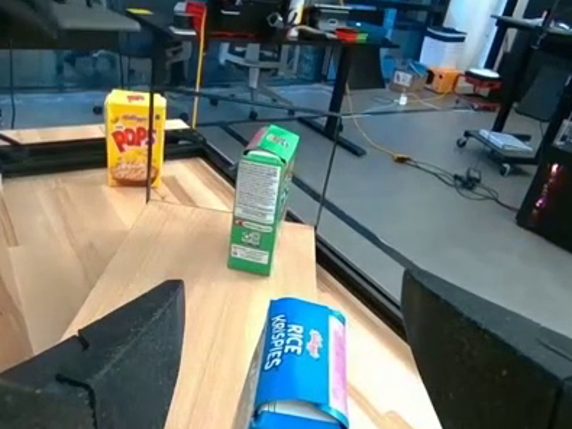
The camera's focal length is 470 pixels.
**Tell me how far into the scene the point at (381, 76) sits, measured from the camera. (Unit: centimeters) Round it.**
520 cm

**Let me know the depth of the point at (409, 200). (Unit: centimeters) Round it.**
294 cm

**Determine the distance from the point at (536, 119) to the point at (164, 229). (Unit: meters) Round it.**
4.60 m

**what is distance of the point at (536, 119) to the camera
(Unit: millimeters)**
4345 mm

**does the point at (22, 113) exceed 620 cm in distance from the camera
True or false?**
False

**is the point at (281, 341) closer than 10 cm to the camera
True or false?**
False

